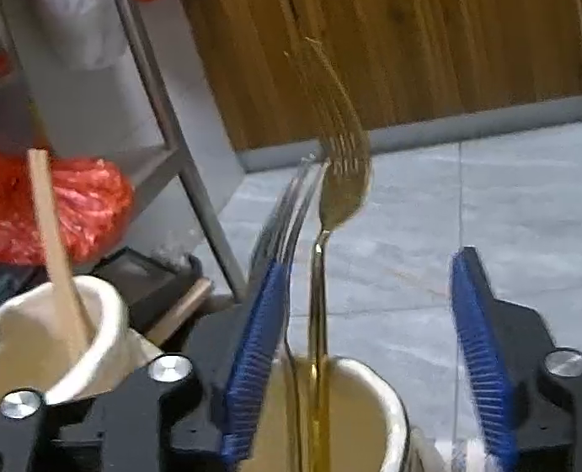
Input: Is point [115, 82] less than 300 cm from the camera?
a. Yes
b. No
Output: a
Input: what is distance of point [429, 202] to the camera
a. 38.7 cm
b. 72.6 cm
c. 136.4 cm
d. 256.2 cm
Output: c
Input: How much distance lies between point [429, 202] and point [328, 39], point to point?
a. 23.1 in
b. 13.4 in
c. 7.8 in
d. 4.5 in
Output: a
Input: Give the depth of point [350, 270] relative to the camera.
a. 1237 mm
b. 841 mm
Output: a
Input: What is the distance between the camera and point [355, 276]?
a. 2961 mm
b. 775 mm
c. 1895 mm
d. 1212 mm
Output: d
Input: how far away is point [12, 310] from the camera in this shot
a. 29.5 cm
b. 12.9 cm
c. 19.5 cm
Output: c
